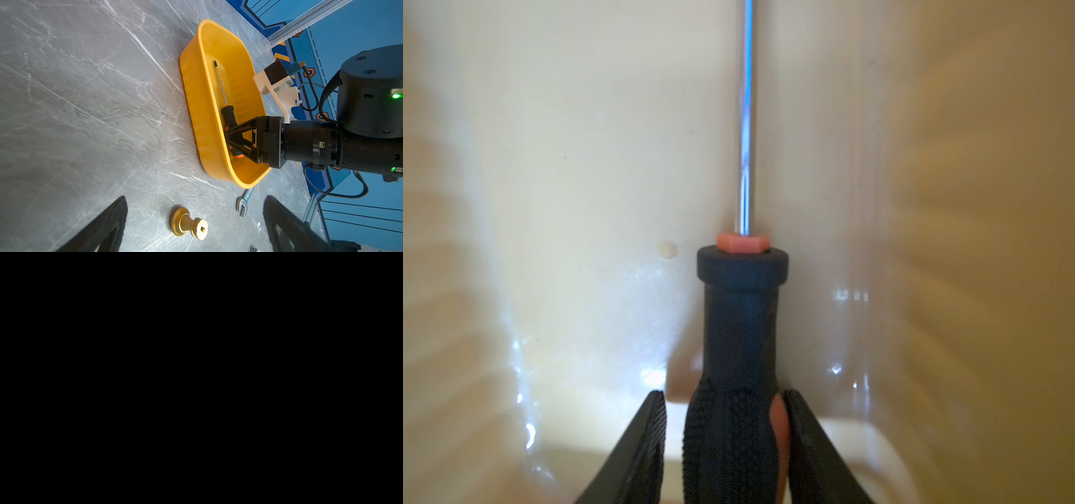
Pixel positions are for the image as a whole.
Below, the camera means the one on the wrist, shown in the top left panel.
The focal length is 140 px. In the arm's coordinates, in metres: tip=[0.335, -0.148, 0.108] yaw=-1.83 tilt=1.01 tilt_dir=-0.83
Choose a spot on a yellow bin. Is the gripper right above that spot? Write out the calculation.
Yellow bin: at (196, 98)
Spot straight below the gripper: (140, 192)
Gap right in the image ≈ 0.056 m
Gap up in the image ≈ 0.119 m
Image right, in the arm's axes = (cos(yaw), sin(yaw)) = (cos(-1.83), sin(-1.83)) = (-0.256, -0.967)
Image up, in the arm's axes = (-sin(yaw), cos(yaw)) = (0.967, -0.256)
Move = gap right × image right + gap up × image up = 0.056 × (-0.256, -0.967) + 0.119 × (0.967, -0.256) = (0.101, -0.085) m
Goal = tip + move = (0.335, -0.148) + (0.101, -0.085) = (0.436, -0.233) m
Length of the move = √(0.101² + (-0.085)²) = 0.132 m
Lined up (within 0.02 m)? 0.132 ≥ 0.02, so no
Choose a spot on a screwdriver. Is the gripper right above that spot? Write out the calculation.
Screwdriver: at (229, 115)
Spot straight below the gripper: (140, 192)
Gap right in the image ≈ 0.157 m
Gap up in the image ≈ 0.124 m
Image right, in the arm's axes = (cos(yaw), sin(yaw)) = (cos(-1.83), sin(-1.83)) = (-0.256, -0.967)
Image up, in the arm's axes = (-sin(yaw), cos(yaw)) = (0.967, -0.256)
Move = gap right × image right + gap up × image up = 0.157 × (-0.256, -0.967) + 0.124 × (0.967, -0.256) = (0.080, -0.184) m
Goal = tip + move = (0.335, -0.148) + (0.080, -0.184) = (0.415, -0.332) m
Length of the move = √(0.080² + (-0.184)²) = 0.201 m
Lined up (within 0.02 m)? 0.201 ≥ 0.02, so no
